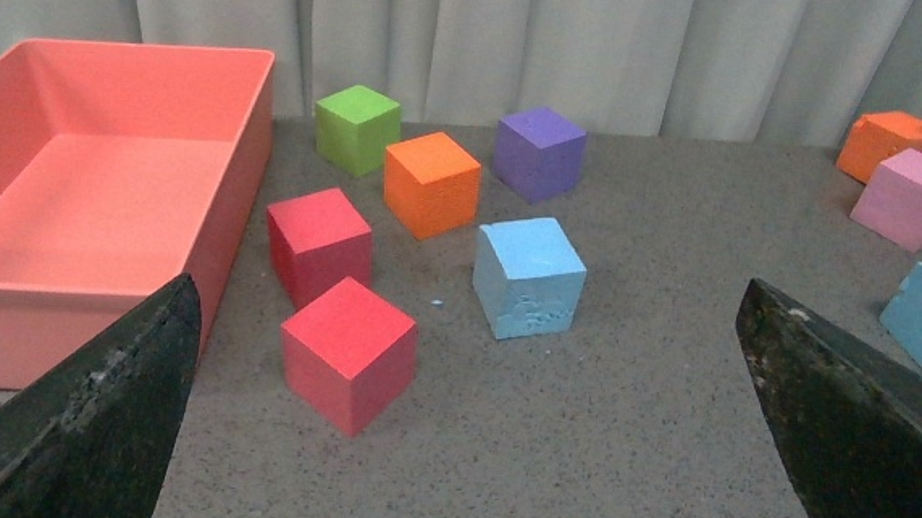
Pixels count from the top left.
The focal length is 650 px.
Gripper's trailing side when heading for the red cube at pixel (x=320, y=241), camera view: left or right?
Right.

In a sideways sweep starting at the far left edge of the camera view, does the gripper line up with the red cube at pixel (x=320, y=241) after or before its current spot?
Before.

